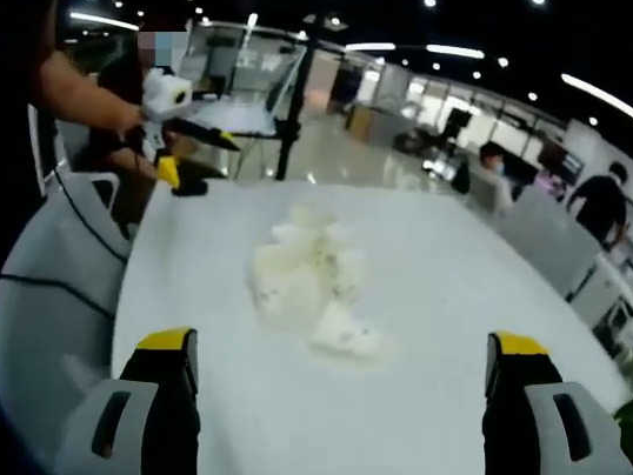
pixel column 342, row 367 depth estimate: 31cm.
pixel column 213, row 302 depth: 34cm.
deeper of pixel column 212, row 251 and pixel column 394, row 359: Pixel column 212, row 251.
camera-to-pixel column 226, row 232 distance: 48cm.
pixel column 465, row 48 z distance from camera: 266cm.
